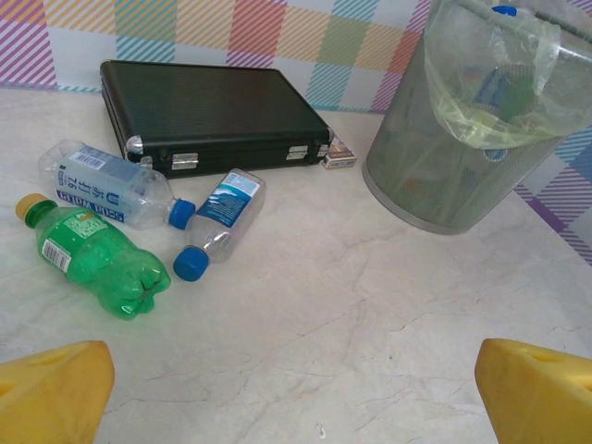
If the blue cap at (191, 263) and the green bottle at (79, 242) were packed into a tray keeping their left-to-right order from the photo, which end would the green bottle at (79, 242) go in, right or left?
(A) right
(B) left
B

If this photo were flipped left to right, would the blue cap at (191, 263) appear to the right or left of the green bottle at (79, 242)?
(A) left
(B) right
A

